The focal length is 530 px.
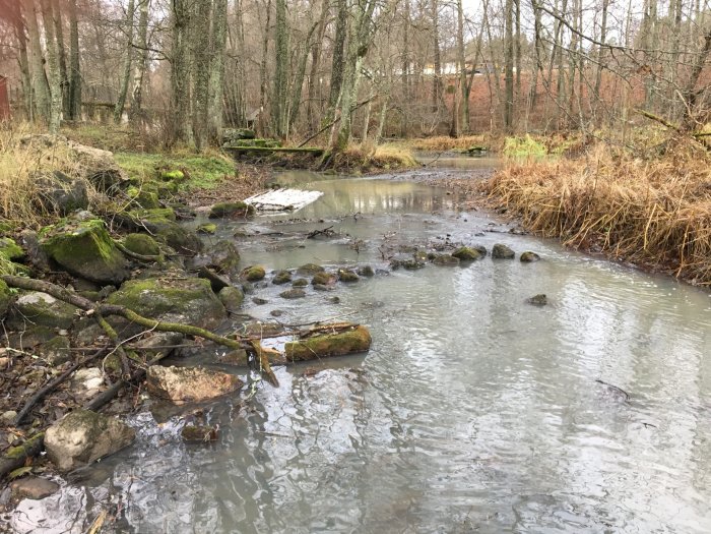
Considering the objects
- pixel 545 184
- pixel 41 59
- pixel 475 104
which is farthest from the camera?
pixel 475 104

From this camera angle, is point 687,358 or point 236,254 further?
point 236,254

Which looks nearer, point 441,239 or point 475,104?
point 441,239

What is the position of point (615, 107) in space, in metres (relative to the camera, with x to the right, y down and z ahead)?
(3.34, -2.05, 6.77)

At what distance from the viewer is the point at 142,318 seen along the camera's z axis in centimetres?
399

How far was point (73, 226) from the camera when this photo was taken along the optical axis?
5.59 metres

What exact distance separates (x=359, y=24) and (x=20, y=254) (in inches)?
555

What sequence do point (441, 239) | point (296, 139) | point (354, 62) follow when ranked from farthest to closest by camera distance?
point (296, 139), point (354, 62), point (441, 239)

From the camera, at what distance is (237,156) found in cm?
1888

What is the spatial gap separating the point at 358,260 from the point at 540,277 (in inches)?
92.9

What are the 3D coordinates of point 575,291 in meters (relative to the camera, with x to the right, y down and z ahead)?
(2.50, 0.28, 5.99)

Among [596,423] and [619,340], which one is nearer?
[596,423]

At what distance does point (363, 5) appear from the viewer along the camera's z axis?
633 inches

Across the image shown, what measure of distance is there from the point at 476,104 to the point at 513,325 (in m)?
39.3

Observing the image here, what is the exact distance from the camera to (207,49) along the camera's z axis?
15.9 metres

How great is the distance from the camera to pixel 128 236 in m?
6.20

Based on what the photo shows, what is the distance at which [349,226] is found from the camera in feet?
31.2

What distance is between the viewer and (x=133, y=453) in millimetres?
3029

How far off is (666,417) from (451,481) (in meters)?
1.65

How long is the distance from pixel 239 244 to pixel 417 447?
5561mm

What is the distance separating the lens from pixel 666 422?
3398 millimetres

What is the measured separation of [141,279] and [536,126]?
99.4ft

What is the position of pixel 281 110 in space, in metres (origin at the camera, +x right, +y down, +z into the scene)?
(-3.00, -6.36, 21.41)
